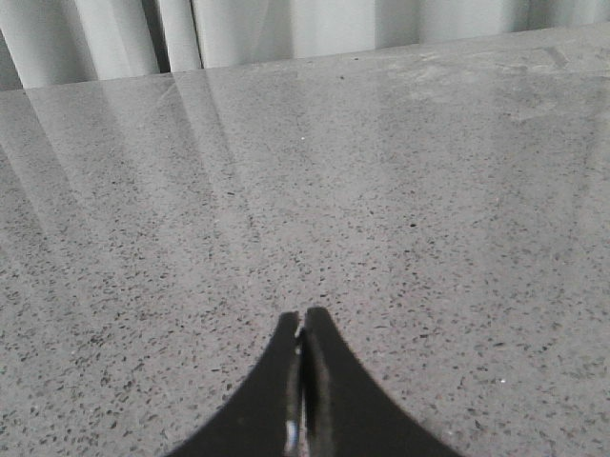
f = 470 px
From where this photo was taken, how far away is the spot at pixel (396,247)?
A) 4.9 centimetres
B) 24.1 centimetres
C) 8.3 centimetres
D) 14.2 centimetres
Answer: B
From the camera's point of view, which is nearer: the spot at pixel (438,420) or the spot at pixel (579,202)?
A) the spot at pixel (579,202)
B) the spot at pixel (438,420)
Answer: B
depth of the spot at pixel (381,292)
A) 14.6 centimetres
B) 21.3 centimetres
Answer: B
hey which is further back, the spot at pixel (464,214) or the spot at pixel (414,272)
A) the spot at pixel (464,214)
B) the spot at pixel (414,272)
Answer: A
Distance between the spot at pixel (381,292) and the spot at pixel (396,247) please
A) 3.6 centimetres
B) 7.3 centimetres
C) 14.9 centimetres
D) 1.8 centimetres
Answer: A
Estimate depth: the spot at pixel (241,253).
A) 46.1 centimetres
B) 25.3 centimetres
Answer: B
